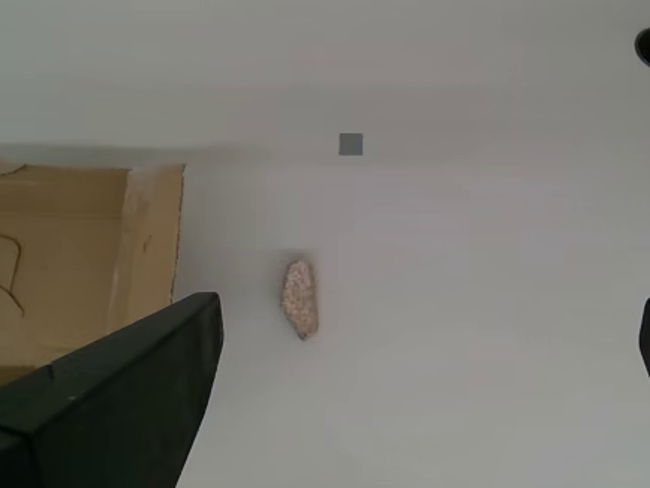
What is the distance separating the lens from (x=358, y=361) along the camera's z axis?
447mm

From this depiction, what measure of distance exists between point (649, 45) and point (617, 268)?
24.3cm

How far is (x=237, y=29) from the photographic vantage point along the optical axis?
1.827 feet

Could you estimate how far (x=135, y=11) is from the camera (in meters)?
0.57

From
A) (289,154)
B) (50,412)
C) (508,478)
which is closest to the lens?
(50,412)

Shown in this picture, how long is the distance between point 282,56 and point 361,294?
0.786 ft

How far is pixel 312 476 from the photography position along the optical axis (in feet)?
1.38

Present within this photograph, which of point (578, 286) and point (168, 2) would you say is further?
point (168, 2)

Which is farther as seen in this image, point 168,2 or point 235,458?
point 168,2

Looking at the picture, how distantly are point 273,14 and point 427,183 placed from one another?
0.23 m

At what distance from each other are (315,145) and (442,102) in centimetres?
12.4

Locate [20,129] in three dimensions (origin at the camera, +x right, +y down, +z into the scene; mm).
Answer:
(-262, -100, 525)

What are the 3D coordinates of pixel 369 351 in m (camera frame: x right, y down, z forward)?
(0.034, 0.082, 0.449)

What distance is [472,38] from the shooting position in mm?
545

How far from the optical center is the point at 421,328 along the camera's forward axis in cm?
45.3

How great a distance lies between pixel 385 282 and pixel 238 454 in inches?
6.52

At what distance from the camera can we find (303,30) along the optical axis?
0.55 m

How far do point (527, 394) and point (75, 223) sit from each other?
387mm

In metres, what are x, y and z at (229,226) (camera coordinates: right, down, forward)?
(-0.077, -0.014, 0.488)

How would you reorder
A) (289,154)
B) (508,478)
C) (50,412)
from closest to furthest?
(50,412), (508,478), (289,154)

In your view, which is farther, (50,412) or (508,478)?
(508,478)

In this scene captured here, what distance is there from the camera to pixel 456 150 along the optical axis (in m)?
0.50

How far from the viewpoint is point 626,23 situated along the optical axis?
1.794ft
